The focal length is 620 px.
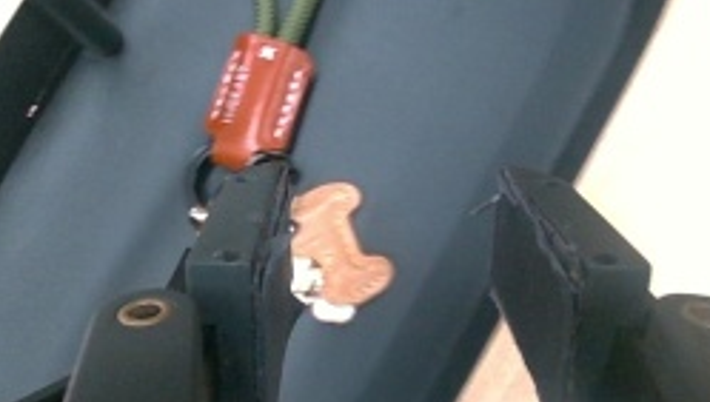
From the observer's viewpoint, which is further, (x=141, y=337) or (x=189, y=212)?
(x=189, y=212)

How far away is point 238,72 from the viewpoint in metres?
0.189

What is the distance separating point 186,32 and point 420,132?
81mm

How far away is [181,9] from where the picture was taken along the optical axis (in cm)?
19.9

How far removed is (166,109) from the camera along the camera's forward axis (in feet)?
0.646

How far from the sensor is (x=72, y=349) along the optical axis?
19.1 centimetres

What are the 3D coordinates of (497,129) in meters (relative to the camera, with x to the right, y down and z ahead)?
(0.045, -0.022, 0.196)

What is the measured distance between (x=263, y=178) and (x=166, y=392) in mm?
47

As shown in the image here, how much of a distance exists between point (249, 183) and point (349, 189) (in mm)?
92

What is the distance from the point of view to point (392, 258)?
0.630 ft

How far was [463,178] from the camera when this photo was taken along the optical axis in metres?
0.194

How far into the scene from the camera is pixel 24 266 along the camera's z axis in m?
0.193

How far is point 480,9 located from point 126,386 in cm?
17.0

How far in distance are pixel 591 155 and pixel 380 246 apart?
72mm

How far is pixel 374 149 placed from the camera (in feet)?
0.641

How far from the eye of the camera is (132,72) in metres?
0.198

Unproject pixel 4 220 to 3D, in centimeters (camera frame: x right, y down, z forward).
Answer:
(-11.0, 0.6, 19.4)

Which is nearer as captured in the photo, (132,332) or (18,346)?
(132,332)

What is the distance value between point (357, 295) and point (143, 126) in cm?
8.6

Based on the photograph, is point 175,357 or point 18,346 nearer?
point 175,357

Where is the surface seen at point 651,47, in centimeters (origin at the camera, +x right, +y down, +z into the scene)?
(9.4, -4.9, 19.7)
